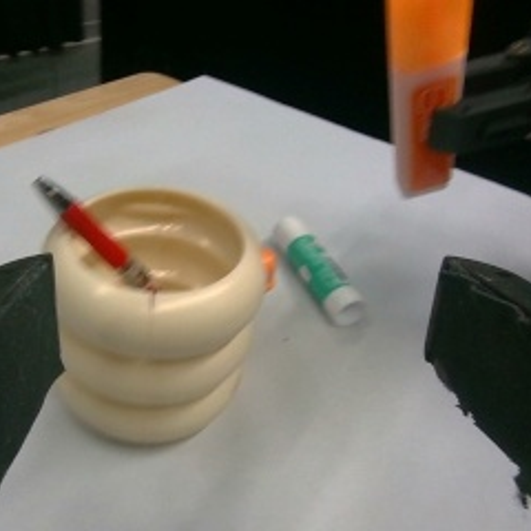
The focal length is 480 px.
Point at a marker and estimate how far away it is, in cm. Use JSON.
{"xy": [428, 23], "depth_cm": 17.7}
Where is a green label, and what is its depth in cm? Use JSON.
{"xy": [317, 271], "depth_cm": 33.6}
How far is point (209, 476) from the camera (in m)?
0.237
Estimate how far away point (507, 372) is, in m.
0.074
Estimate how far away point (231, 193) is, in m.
0.443
